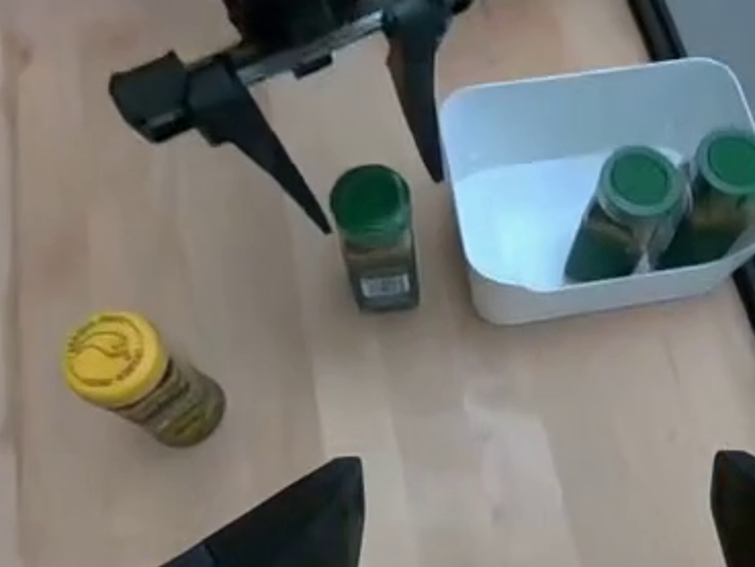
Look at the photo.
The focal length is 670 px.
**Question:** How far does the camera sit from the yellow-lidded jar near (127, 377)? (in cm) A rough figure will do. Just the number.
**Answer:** 32

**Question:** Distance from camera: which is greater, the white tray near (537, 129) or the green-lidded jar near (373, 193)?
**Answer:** white tray

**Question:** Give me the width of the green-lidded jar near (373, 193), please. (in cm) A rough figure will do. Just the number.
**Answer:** 4

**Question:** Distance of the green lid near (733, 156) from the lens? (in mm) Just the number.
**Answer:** 368

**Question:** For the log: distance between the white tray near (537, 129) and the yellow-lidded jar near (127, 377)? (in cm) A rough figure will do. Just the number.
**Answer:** 30

